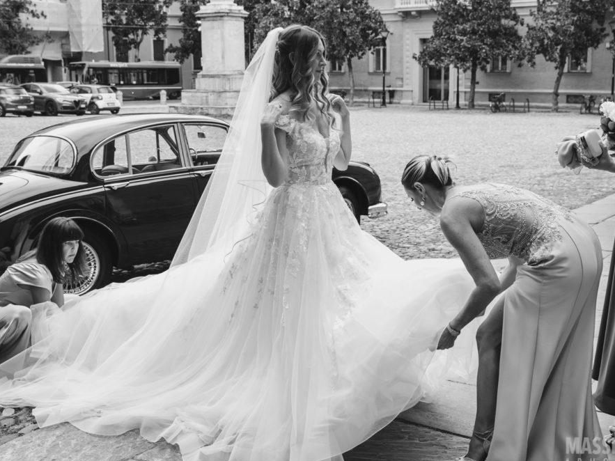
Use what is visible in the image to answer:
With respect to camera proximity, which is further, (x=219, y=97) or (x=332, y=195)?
(x=219, y=97)

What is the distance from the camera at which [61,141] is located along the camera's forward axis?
6.81 meters

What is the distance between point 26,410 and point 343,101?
2475mm

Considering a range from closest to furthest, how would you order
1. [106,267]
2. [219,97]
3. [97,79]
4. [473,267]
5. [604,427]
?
1. [473,267]
2. [604,427]
3. [106,267]
4. [219,97]
5. [97,79]

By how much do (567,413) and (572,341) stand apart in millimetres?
295

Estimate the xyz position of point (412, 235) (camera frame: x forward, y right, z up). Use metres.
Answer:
(9.12, 1.22, -0.05)

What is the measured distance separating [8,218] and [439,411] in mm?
3732

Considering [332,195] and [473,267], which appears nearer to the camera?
[473,267]

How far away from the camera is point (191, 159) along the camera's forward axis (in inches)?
285

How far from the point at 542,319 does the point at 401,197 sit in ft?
28.7

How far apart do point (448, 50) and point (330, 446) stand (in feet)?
111

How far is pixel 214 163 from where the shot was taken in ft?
24.2

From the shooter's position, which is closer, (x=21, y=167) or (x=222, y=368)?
(x=222, y=368)

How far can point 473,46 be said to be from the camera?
113ft

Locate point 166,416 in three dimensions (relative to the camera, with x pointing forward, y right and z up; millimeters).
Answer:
(3976, -708, -930)

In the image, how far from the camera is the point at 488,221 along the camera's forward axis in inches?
122

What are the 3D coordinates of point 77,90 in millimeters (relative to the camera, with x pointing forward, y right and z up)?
(33952, -9902, 6023)

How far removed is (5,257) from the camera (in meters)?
6.10

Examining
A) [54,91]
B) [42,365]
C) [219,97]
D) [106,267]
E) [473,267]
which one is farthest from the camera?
[54,91]

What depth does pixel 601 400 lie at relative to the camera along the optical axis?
3.54 metres

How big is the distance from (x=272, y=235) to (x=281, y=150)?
451 mm

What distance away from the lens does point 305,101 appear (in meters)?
4.12

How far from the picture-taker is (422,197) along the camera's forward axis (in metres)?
3.23
